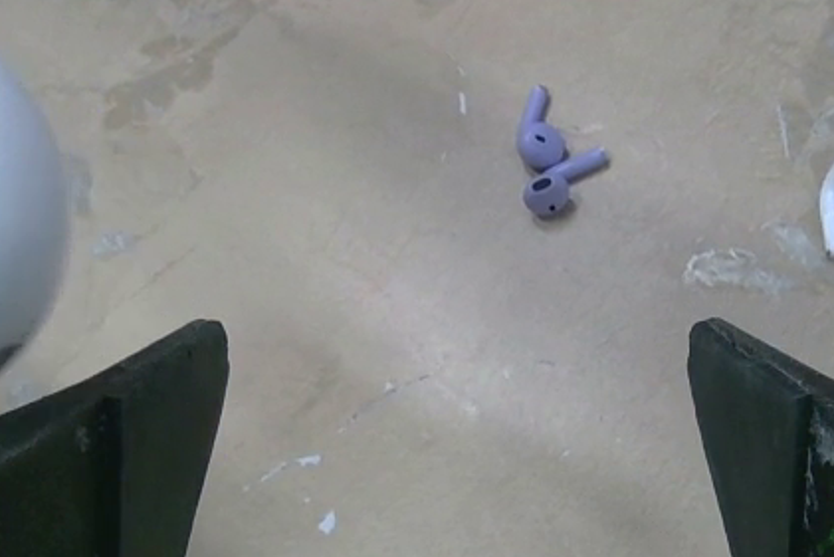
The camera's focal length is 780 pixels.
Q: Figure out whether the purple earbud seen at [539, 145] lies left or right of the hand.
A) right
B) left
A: A) right
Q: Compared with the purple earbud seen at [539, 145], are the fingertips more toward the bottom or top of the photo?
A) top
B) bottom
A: B) bottom
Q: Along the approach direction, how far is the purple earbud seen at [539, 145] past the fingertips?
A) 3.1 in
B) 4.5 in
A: B) 4.5 in
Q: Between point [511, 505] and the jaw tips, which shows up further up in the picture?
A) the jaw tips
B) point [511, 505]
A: A) the jaw tips
